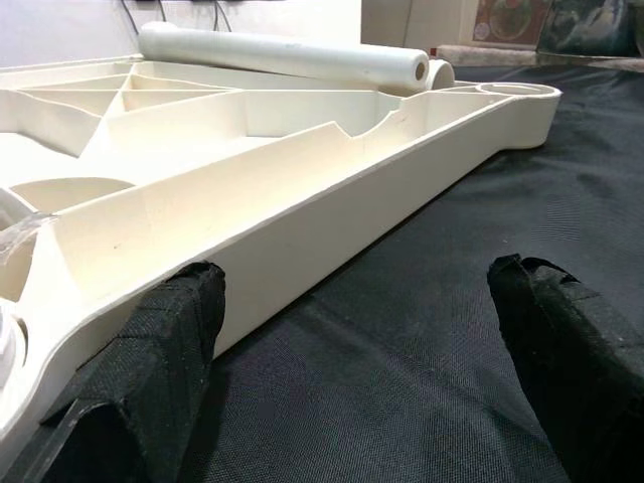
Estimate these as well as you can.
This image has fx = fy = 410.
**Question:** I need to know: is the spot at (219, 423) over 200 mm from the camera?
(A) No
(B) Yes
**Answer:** (A) No

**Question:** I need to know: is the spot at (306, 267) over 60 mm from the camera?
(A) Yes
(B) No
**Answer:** (A) Yes

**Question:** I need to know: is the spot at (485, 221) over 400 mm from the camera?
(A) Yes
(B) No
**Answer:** (B) No

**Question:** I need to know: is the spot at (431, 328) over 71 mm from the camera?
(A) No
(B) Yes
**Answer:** (B) Yes

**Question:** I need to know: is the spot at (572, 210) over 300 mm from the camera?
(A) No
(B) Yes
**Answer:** (A) No

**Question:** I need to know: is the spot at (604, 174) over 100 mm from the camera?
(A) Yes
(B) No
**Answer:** (A) Yes

